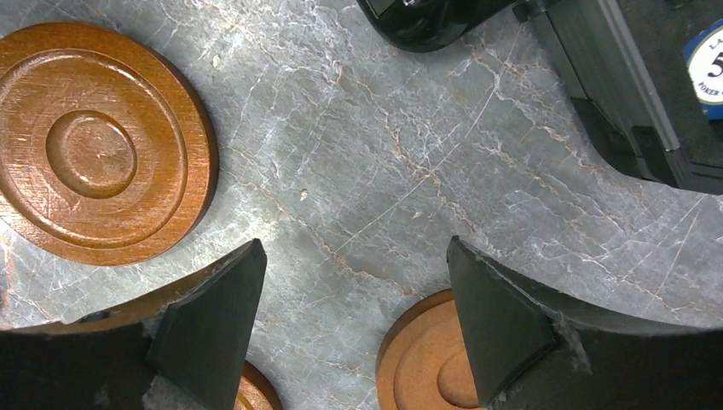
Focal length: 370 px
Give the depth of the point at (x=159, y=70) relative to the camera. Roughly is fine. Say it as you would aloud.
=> Six inches
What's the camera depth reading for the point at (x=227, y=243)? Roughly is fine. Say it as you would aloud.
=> Seven inches
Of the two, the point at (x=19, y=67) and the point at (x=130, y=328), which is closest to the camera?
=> The point at (x=130, y=328)
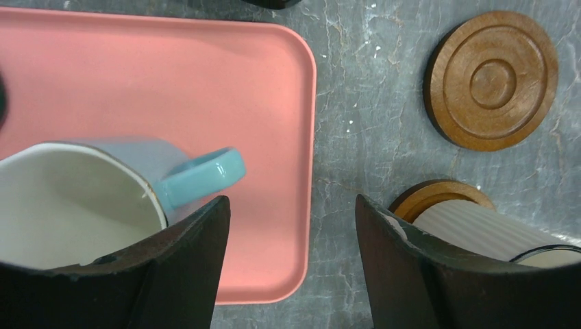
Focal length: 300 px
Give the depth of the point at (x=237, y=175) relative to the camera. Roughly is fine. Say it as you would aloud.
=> Six inches
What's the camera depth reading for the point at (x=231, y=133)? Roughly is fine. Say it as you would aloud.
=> Nine inches
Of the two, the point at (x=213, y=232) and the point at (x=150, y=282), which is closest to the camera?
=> The point at (x=150, y=282)
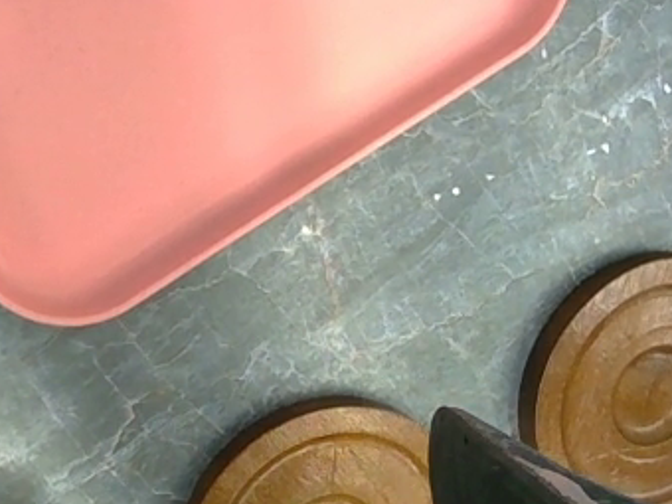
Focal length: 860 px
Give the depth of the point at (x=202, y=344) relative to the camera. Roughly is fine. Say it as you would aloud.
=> Eleven inches
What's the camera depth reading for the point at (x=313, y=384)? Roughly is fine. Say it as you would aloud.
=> Twelve inches
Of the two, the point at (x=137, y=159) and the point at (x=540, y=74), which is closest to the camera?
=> The point at (x=137, y=159)
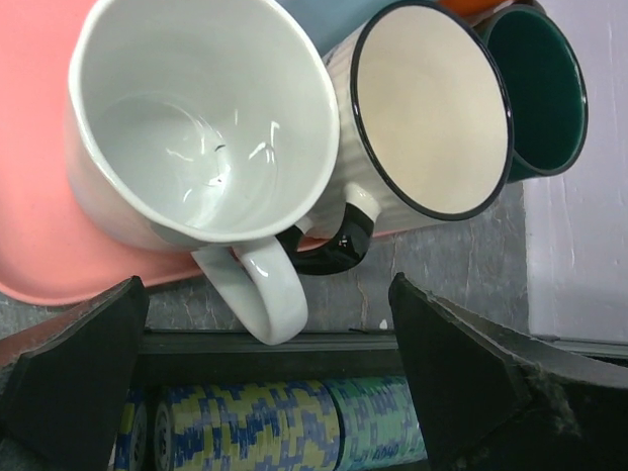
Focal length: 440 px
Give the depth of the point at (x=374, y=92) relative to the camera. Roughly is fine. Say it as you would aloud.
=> Eight inches
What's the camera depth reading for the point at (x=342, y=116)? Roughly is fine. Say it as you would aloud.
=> Six inches
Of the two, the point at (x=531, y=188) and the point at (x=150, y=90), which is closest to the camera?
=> The point at (x=150, y=90)
